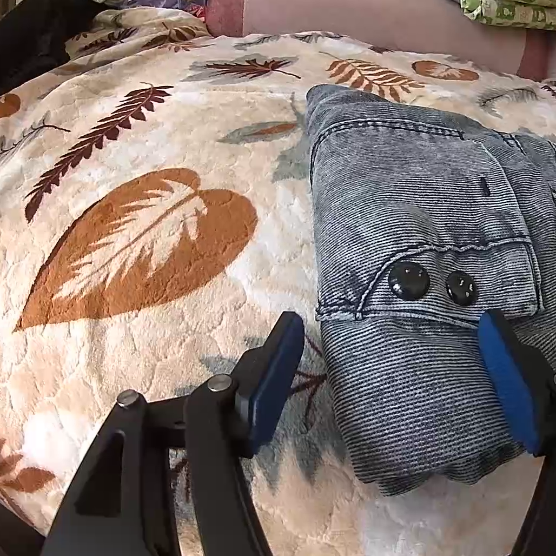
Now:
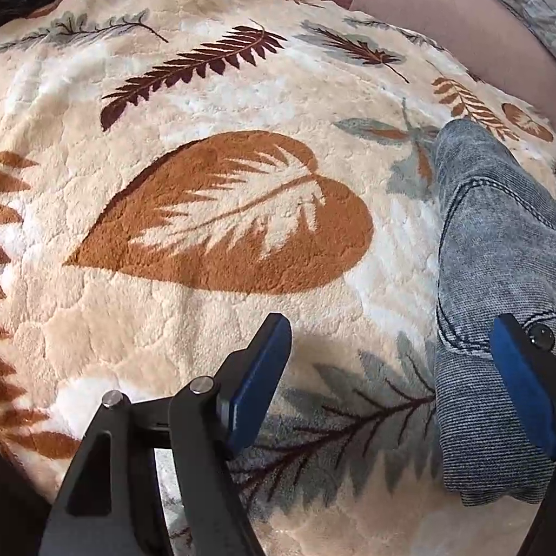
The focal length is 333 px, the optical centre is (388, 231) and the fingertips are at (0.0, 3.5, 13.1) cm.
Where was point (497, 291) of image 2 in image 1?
[346, 239]
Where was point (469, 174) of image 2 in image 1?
[319, 132]
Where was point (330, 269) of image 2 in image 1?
[211, 267]
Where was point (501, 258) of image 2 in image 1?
[348, 201]
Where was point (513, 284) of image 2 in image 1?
[363, 224]
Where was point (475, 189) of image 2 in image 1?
[321, 143]
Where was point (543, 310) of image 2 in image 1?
[408, 245]
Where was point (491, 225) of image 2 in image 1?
[337, 171]
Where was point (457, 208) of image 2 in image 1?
[313, 170]
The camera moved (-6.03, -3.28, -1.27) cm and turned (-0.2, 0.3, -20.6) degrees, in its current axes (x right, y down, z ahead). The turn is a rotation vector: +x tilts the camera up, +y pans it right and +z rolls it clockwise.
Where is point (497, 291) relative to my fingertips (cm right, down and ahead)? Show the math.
In image 1: (346, 239)
Lens distortion: small
Corrected for the turn = (346, 239) rotated by (0.2, -0.3, 20.6) degrees = (344, 222)
Parallax in x = 344 - 497 = -153 px
Pixels from centre = 344 - 388 = -44 px
Depth = (focal length · move right - pixels from centre · move ahead) / parallax = (333 · (-6.03) - (-44) · (-1.27)) / (-153) = (-2007.99 - 55.88) / (-153) = -2063.87 / (-153) = 13.5 cm
Right of the camera ≈ 4.6 cm
Down from the camera ≈ 2.6 cm
Offset = (right, down, depth) - fingertips = (4.6, 2.6, 13.5) - (0.0, 3.5, 13.1) = (4.6, -0.9, 0.4) cm
Would closing now pinch that exact spot? maybe
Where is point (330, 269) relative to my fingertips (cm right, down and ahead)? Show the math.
In image 1: (211, 267)
Lens distortion: too large to triangulate
Depth ≈ 15.9 cm
Right of the camera = (x - centre x) · depth / focal length = (330 - 388) · 15.9 / 333 = -2.8 cm
Down from the camera = (y - centre y) · depth / focal length = (269 - 231) · 15.9 / 333 = 1.8 cm
Offset = (right, down, depth) - fingertips = (-2.8, 1.8, 15.9) - (0.0, 3.5, 13.1) = (-2.8, -1.7, 2.8) cm
Would closing now pinch that exact spot? no
